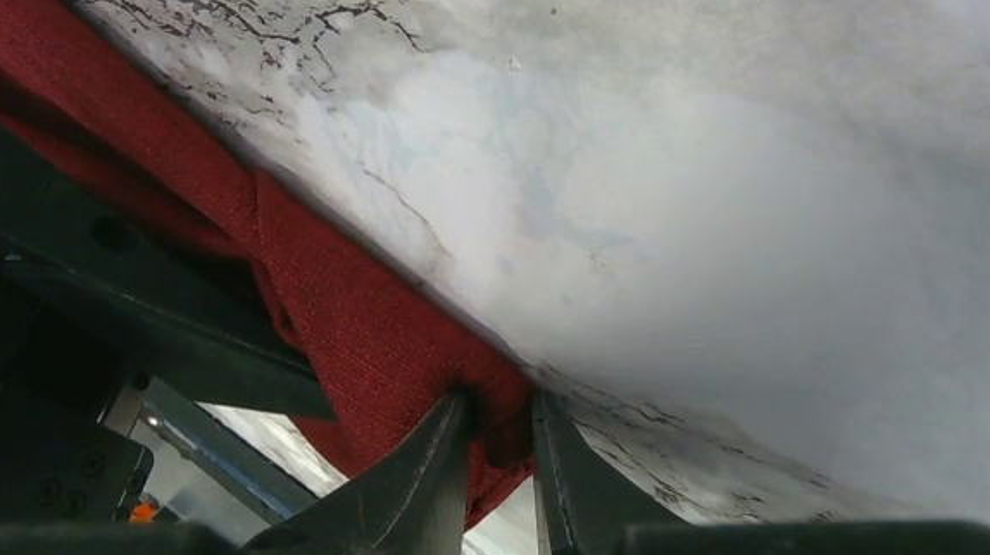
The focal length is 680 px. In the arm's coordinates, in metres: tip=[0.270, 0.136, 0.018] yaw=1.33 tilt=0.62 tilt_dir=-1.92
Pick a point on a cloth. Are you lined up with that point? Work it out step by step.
Cloth: pixel (387, 350)
Where the gripper would land, going straight down: (499, 408)
Gap right in the picture ≈ -0.023 m
Gap up in the picture ≈ 0.012 m
Picture right, in the arm's axes = (cos(yaw), sin(yaw)) = (cos(1.33), sin(1.33)) = (0.238, 0.971)
Picture up, in the arm's axes = (-sin(yaw), cos(yaw)) = (-0.971, 0.238)
Move = gap right * picture right + gap up * picture up = -0.023 * (0.238, 0.971) + 0.012 * (-0.971, 0.238) = (-0.017, -0.019) m
Goal = tip + move = (0.270, 0.136) + (-0.017, -0.019) = (0.253, 0.117) m
Length of the move = sqrt((-0.017)^2 + (-0.019)^2) = 0.025 m
Lined up (within 0.02 m)? 0.025 >= 0.02, so no
